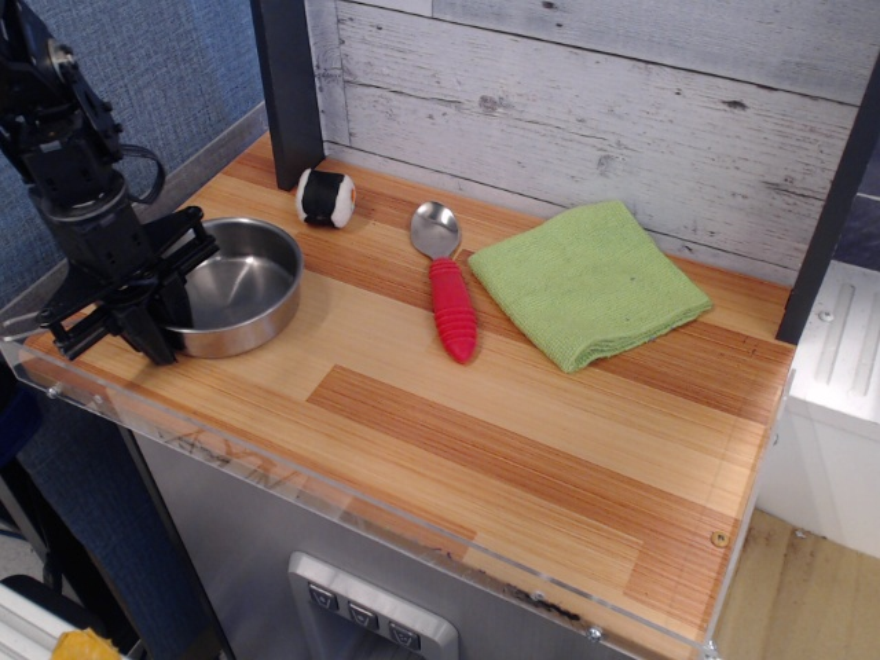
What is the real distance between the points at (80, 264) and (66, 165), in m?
0.073
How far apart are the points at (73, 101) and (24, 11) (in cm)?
4.4
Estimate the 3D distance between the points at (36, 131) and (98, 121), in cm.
2.9
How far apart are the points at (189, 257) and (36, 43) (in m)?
0.151
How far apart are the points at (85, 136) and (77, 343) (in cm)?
10.9
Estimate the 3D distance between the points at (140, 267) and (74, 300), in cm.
3.5
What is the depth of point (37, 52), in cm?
33.0
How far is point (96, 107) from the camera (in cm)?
38.3
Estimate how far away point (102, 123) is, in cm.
38.3
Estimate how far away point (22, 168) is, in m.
0.384
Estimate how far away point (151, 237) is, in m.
0.443
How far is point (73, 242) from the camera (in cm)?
41.8
